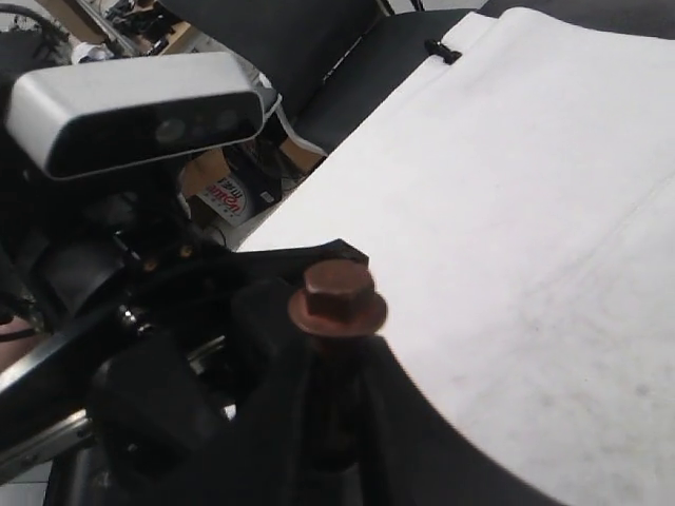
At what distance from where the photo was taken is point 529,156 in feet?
1.739

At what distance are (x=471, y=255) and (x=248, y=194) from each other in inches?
65.23

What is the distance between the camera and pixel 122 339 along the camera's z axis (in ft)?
0.518

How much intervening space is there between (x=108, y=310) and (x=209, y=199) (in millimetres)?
1935

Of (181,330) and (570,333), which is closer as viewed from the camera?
(181,330)

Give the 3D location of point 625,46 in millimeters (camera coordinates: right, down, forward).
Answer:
(297, -192, 543)

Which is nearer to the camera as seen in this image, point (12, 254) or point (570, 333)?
point (12, 254)

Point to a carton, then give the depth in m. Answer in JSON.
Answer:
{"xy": [227, 194], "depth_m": 2.032}

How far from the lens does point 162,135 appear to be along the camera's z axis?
15.5 centimetres

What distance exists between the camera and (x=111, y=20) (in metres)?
1.956

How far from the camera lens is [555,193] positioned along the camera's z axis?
1.597 ft

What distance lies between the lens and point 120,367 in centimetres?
14.0

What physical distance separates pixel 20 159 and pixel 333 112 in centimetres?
134.2

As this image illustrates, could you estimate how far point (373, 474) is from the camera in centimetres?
8.8

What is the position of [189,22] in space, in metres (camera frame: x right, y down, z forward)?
(-0.383, -0.524, 1.310)

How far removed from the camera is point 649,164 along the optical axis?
45.0 cm

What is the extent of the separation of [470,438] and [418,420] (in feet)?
1.166

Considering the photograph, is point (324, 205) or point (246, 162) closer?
point (324, 205)
